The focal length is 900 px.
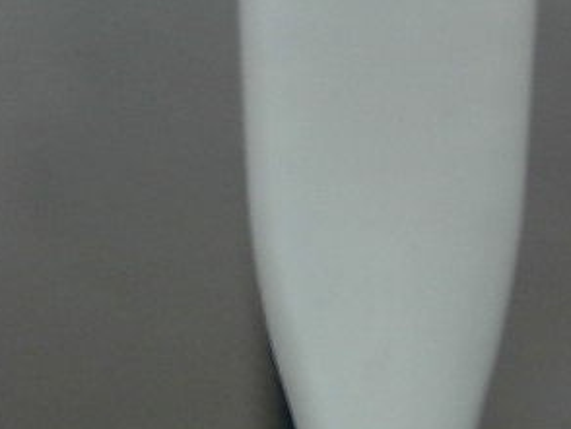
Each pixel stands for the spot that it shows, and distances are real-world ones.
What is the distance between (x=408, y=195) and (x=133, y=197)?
0.192 metres

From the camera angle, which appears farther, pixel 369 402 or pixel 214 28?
pixel 214 28

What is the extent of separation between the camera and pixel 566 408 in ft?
0.955

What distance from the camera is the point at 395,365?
0.410ft

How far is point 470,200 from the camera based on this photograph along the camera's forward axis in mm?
126

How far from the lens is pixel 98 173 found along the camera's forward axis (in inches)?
11.98

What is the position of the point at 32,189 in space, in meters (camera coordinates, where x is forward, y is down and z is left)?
(0.307, -0.008, 0.086)

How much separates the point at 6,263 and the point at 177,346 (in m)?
0.066

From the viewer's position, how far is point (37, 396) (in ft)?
1.017

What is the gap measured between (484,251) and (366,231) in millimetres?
17

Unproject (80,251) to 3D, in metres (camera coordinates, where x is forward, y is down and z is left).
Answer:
(0.306, 0.013, 0.070)

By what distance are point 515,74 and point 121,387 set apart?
21.5 centimetres

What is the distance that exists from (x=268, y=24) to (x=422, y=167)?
29 mm

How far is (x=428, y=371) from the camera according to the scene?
0.125 metres

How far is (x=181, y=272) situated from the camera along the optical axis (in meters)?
0.302

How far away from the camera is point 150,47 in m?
0.300

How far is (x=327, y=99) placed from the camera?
12.4 cm

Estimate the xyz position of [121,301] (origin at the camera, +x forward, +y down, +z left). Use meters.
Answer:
(0.305, 0.030, 0.056)

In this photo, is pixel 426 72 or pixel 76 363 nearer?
pixel 426 72

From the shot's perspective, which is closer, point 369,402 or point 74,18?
point 369,402

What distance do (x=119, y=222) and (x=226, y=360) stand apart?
0.193 ft
